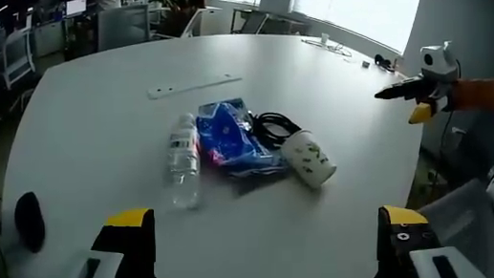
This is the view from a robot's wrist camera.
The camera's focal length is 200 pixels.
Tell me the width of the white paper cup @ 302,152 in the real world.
My estimate is 0.055 m.
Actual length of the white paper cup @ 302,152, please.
Approximately 0.093 m.
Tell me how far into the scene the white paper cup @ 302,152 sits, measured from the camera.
0.317 m or so.
